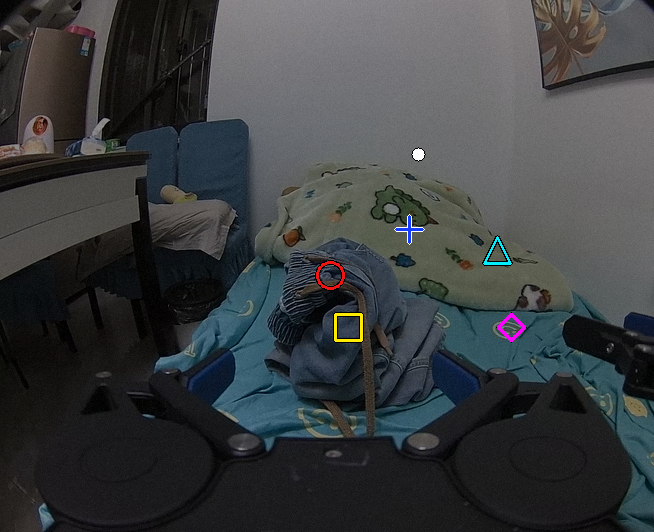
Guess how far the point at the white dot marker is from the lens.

Looks like 119.5 cm.

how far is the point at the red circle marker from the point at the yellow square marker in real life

roughly 6.0 cm

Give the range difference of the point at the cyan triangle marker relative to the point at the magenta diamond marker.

That's about 24.8 cm.

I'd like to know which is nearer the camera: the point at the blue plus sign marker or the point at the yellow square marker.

The point at the yellow square marker is closer.

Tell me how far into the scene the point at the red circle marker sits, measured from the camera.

About 32.1 cm from the camera.

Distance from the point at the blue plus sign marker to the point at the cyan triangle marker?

29.3 cm

